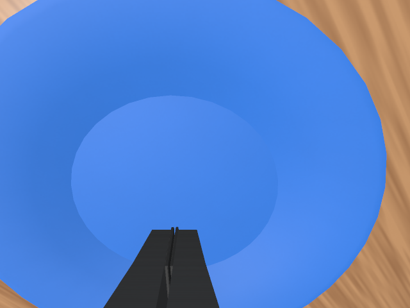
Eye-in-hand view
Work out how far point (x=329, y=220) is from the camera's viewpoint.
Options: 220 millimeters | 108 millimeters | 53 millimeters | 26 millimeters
108 millimeters

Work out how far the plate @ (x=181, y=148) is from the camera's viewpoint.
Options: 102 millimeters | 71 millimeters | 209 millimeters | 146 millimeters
102 millimeters

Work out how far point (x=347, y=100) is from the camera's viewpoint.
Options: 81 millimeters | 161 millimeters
81 millimeters

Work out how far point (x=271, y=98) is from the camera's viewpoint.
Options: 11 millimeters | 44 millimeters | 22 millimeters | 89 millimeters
89 millimeters

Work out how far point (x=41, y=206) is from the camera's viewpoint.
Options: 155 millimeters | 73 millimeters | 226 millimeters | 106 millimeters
106 millimeters

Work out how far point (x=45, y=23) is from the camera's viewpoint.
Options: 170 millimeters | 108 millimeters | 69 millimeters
69 millimeters

